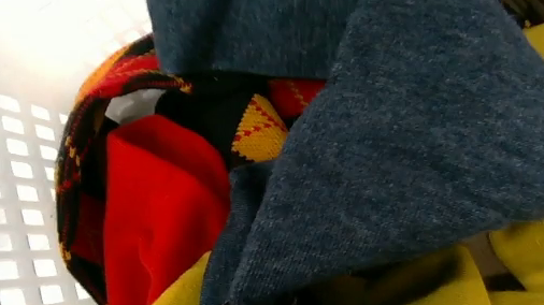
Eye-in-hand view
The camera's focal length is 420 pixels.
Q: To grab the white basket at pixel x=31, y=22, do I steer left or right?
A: The white basket at pixel x=31, y=22? left.
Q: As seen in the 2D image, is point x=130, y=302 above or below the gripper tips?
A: Point x=130, y=302 appears below the gripper tips in the 2D image.
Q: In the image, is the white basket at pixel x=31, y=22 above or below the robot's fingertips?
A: In the image, the white basket at pixel x=31, y=22 is above the robot's fingertips.
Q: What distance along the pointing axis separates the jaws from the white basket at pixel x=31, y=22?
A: I'd say 8.7 cm.
